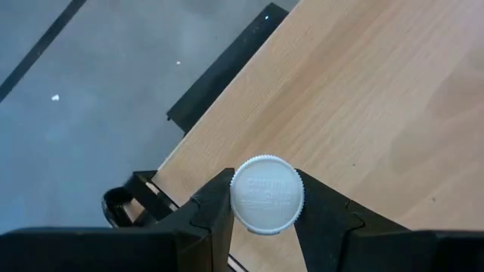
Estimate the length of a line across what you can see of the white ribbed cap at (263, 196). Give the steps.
Physical size ≈ 2.7 cm
Endpoints: (239, 220), (294, 169)
Size in the image = √((294 − 239)² + (220 − 169)²) = 75 px
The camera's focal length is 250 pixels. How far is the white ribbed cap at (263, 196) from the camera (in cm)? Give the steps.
Distance = focal length × physical size ÷ size in the image = 250 × 2.7 ÷ 75 = 9.0 cm
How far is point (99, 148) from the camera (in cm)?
125.7
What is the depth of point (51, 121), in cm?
130.2
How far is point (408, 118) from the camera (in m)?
0.164
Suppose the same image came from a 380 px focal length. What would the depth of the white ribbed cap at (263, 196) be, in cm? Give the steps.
Distance = focal length × physical size ÷ size in the image = 380 × 2.7 ÷ 75 = 13.7 cm
